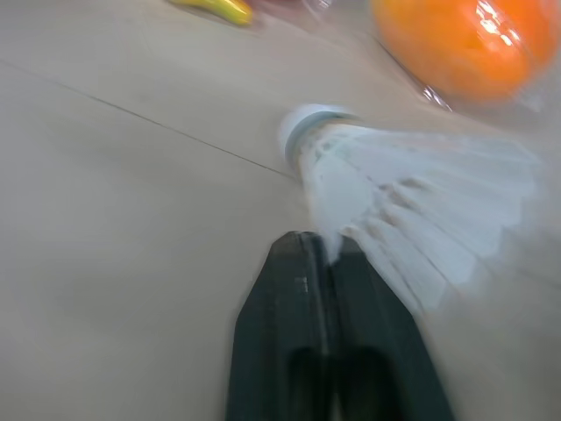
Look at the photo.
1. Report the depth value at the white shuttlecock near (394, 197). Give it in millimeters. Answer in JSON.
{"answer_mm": 109}
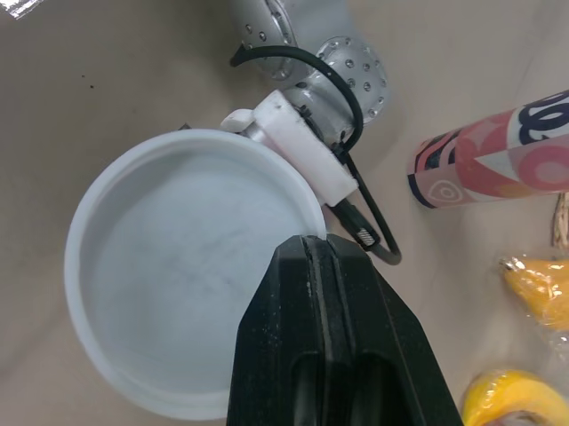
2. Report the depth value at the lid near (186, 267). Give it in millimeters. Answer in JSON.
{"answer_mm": 103}
